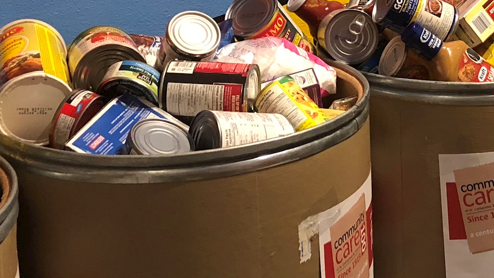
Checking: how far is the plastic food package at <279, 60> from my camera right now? approximately 164.1cm
